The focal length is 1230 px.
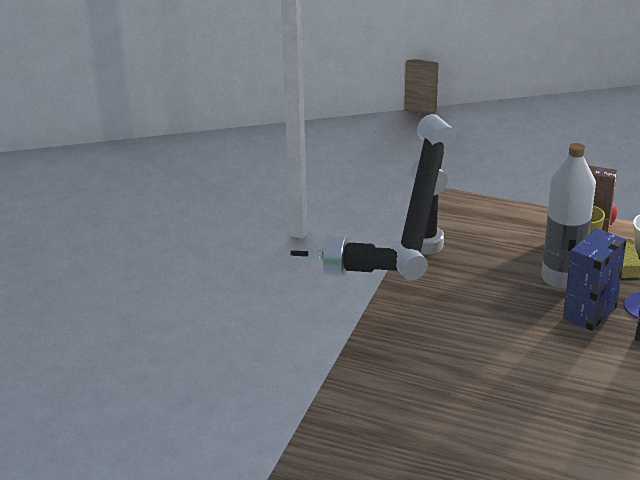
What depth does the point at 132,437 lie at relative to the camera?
354.6 cm

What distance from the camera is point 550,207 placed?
2470 mm

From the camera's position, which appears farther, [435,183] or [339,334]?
[339,334]

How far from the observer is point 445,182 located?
2.568 metres

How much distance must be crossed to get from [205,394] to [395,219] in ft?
3.725

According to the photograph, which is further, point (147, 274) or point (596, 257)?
point (147, 274)

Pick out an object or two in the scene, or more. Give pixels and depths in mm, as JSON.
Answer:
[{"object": "box", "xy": [594, 278], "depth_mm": 2357}]

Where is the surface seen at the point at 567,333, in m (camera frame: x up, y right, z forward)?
(-0.184, 0.486, 2.417)

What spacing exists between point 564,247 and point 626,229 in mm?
300

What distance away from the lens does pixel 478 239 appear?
269.8 cm

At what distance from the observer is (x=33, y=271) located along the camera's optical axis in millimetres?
4248

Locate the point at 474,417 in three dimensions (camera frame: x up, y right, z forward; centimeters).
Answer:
(-32.0, 27.9, 222.0)

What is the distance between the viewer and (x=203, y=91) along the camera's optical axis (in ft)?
16.296

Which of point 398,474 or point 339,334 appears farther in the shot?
point 339,334

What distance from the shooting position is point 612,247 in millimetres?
2368

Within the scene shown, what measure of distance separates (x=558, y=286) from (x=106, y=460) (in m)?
1.529

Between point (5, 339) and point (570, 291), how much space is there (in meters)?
2.148

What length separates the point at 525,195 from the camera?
4.602 meters
